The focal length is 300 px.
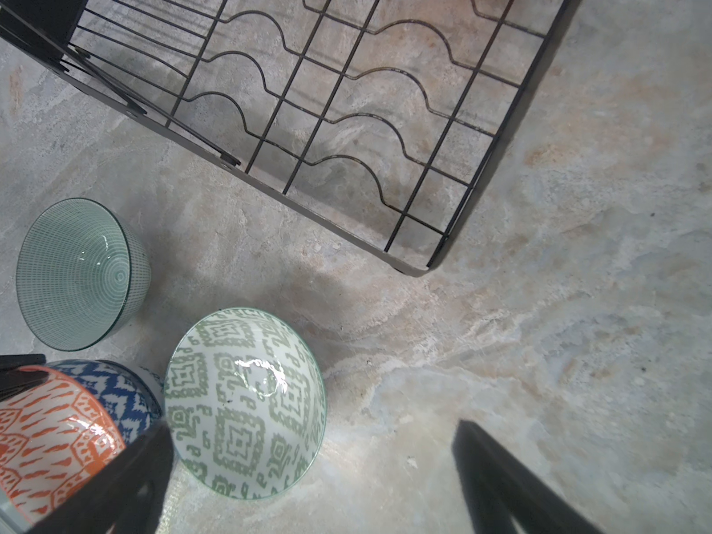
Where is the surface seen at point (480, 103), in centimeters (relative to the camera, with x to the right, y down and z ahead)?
(9.4, -11.9, 24.7)

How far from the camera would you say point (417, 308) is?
0.24m

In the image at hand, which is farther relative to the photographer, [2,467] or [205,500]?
[205,500]

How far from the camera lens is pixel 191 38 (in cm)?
27.0

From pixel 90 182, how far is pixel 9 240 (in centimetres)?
12.1

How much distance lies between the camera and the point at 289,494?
0.24m

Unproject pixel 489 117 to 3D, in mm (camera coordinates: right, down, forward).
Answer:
(100, -108, 247)

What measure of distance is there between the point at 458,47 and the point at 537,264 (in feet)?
0.56

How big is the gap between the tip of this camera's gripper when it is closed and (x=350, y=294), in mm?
157

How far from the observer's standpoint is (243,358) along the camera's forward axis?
23.8 cm

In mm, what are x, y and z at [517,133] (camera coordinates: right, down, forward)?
(119, -94, 245)

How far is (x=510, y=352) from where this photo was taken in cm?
23.6

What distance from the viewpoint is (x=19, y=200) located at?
28.0 cm

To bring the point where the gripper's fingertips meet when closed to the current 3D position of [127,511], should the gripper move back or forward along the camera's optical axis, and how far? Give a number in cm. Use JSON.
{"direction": "back", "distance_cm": 2.8}

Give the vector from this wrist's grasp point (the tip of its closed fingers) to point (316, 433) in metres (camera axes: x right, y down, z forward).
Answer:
(-0.012, 0.050, 0.098)

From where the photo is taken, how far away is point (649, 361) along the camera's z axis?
23.0 centimetres

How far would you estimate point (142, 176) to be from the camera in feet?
0.88

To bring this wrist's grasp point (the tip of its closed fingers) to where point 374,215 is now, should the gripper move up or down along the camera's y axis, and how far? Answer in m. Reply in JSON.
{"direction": "up", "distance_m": 0.090}

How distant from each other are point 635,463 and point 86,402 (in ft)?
1.29

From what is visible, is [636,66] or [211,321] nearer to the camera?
[211,321]

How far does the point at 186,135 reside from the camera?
0.27 metres

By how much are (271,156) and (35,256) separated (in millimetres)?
218

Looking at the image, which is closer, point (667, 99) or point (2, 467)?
point (2, 467)

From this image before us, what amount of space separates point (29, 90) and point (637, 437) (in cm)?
62.8

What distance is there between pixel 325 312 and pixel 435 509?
159 mm
